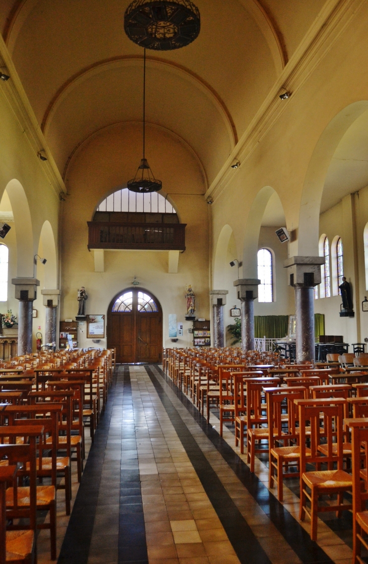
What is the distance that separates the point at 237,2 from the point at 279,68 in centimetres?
218

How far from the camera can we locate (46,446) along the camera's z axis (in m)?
3.87

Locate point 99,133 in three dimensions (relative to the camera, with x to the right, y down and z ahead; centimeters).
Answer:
(-380, -662, 1981)

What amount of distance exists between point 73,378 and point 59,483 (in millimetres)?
1672

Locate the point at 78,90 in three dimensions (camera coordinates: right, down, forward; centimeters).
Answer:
(-364, -664, 1536)

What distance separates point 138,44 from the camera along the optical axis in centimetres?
836

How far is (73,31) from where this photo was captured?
12.2 metres

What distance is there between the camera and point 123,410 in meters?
8.73

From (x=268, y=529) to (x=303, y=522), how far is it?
12.2 inches

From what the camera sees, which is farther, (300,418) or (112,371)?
(112,371)

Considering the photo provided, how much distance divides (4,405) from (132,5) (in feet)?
22.1

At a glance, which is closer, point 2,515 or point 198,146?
point 2,515

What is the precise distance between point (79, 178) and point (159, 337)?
8.01 m

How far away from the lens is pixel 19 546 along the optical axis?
2457mm

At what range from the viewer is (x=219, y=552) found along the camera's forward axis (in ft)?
10.5

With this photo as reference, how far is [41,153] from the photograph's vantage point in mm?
13984

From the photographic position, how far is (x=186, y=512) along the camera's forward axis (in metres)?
3.86

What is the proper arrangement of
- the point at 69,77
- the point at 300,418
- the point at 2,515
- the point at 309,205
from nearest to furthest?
the point at 2,515
the point at 300,418
the point at 309,205
the point at 69,77

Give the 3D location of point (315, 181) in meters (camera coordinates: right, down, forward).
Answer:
(2.93, -2.24, 9.84)

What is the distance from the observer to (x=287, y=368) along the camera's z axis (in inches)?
286

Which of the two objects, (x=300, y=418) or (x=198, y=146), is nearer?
(x=300, y=418)

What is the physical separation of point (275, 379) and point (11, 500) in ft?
10.6

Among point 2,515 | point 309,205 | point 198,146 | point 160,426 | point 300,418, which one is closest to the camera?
point 2,515
